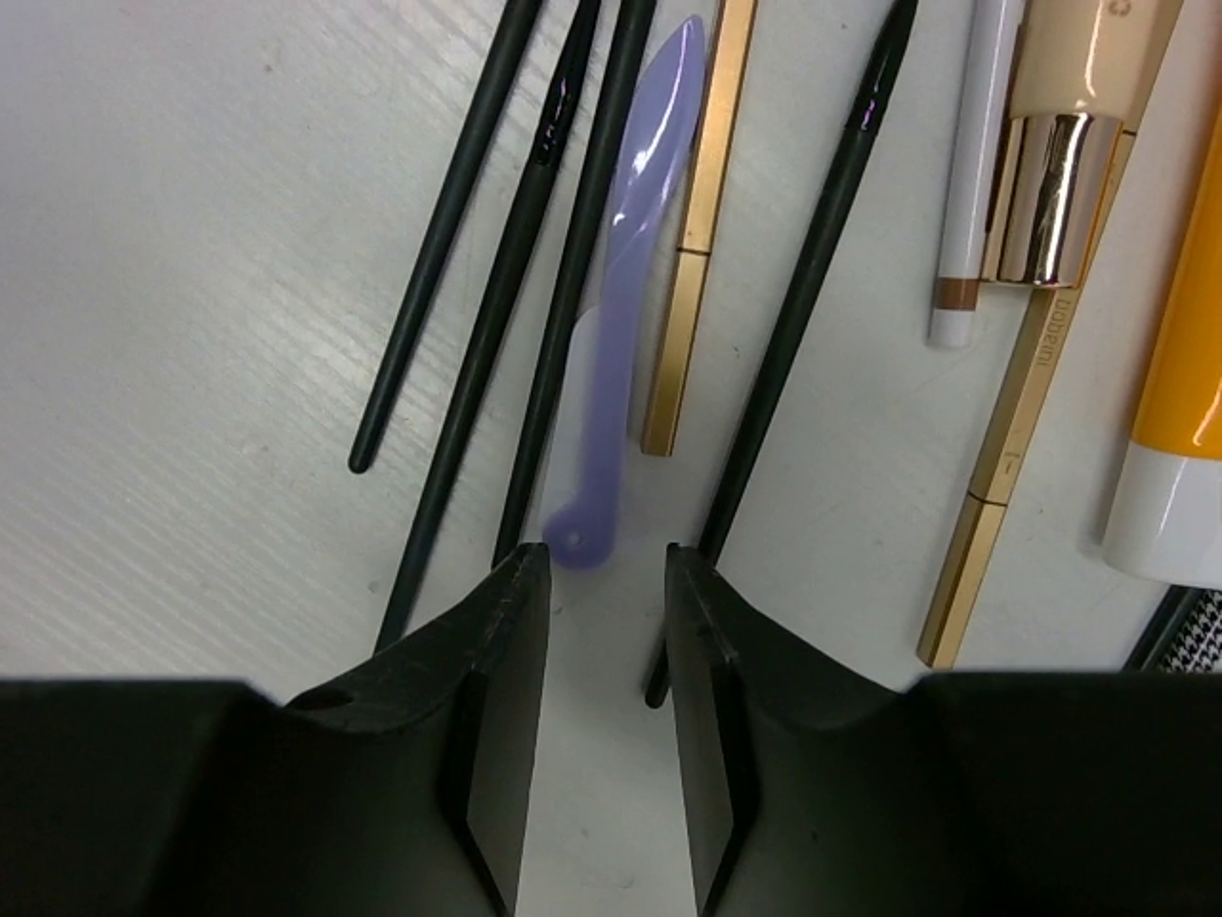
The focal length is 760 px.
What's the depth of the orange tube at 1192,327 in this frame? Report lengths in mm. 140 mm
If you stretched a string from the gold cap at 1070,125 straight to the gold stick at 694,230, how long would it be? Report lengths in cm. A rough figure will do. 7 cm
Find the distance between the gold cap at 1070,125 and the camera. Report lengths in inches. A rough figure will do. 5 in
